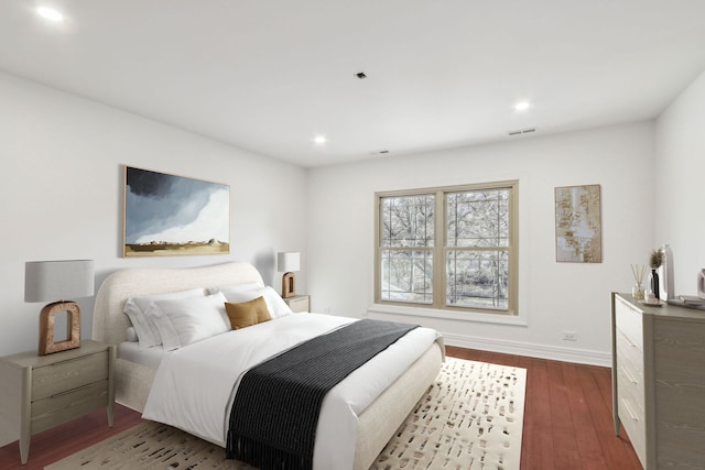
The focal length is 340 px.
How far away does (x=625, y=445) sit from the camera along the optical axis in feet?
7.76

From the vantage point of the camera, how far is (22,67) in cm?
252

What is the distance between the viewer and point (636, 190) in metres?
3.76

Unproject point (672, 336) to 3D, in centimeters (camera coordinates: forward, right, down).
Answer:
(179, 166, 53)

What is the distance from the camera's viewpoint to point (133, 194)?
132 inches

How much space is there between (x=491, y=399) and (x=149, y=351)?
291cm

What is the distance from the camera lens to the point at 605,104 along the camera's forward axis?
3238 mm

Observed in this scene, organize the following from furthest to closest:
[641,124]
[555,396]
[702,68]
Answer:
[641,124], [555,396], [702,68]

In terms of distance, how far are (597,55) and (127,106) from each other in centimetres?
390

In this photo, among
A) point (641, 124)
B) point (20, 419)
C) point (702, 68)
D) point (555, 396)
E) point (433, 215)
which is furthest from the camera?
point (433, 215)

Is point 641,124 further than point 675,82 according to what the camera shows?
Yes

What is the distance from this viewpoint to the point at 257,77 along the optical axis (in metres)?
2.71

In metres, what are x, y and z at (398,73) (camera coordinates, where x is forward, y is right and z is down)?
(2.64, 0.35, -1.24)

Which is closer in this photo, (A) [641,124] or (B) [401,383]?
(B) [401,383]

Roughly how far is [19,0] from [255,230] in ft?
10.6

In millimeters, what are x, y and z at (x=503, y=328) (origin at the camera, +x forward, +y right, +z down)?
(4387, 1926, 1191)

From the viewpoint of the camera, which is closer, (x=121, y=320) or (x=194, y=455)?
(x=194, y=455)

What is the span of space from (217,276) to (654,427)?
3.80 meters

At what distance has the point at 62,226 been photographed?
287cm

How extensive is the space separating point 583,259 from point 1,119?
555 cm

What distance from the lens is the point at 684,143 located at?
2928mm

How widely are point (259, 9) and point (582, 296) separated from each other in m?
4.26

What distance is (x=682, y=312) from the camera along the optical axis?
188 cm
